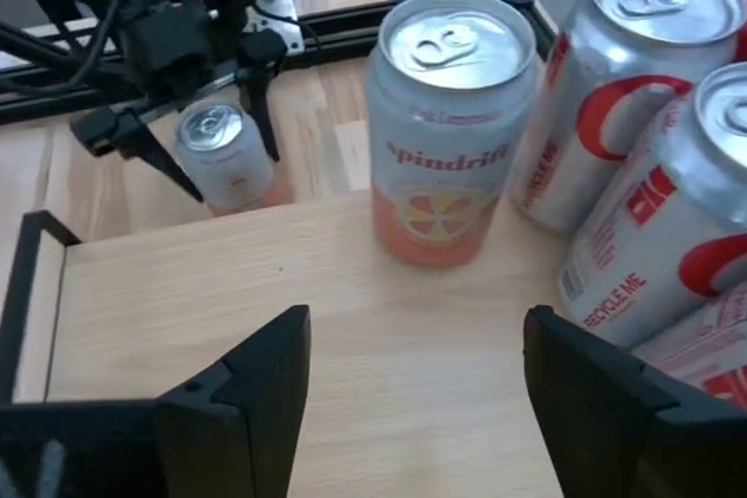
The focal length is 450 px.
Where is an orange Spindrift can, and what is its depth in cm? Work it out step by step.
Position in the image: (449, 131)
Edge pixels: (369, 133), (521, 133)
Size in pixels = 521 - 369 = 152 px
Real size ≈ 5.7 cm
Depth = focal length * real size / size in pixels = 450 * 5.7 / 152 = 16.9 cm
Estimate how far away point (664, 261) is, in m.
0.159
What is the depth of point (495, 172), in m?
0.179
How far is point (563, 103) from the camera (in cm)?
19.1
